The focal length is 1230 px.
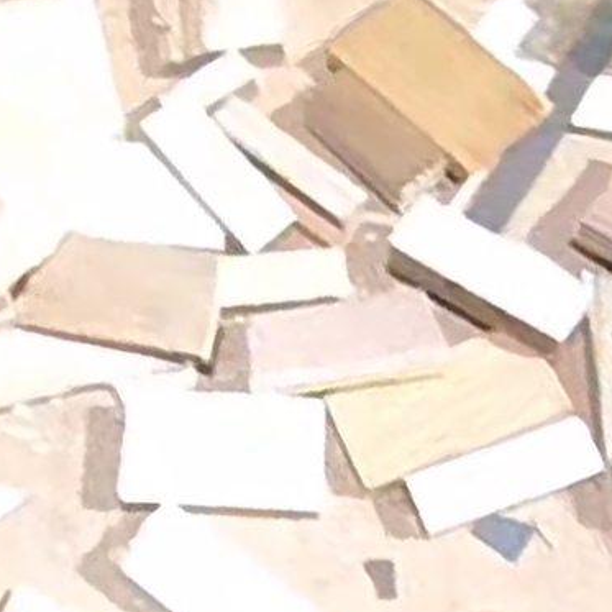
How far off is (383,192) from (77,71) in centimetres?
15.3

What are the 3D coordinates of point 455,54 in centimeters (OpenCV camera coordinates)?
(6.7, -11.4, 56.6)

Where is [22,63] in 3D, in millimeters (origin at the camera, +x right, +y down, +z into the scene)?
(-131, -112, 565)

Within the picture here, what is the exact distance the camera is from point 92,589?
0.474m

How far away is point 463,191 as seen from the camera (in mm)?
532

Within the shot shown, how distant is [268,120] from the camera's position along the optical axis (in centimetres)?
54.7

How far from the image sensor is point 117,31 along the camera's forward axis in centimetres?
58.1

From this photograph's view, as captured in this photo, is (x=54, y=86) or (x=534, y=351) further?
(x=54, y=86)

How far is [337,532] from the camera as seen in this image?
48.5 cm

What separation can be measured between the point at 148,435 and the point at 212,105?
153 mm

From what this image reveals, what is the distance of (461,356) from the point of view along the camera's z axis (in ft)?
1.667

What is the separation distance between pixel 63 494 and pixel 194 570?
6.7 centimetres

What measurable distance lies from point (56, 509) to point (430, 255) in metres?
0.183

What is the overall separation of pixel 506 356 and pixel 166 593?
0.545 feet

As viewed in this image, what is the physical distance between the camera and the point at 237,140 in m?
0.538

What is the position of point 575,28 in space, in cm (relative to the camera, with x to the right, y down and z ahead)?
(12.4, -12.8, 58.0)

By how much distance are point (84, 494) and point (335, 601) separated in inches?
4.27

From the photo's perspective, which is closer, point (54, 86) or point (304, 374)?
point (304, 374)

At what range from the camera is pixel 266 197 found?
531mm

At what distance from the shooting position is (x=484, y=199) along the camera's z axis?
534 mm
